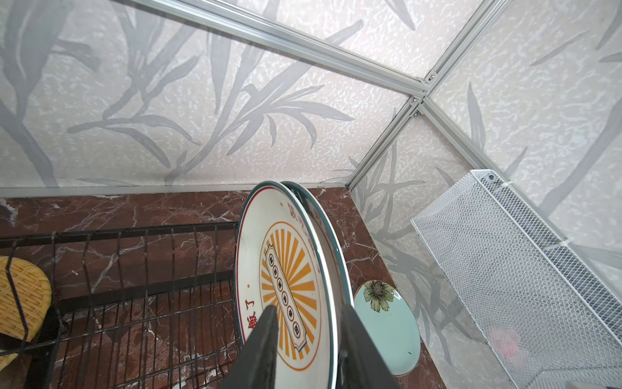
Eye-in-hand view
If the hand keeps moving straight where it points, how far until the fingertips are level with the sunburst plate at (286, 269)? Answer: About 9.6 centimeters along the axis.
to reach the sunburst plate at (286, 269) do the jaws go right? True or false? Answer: False
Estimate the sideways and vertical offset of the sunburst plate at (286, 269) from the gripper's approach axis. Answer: The gripper should go 2.3 centimeters left and 6.9 centimeters down.
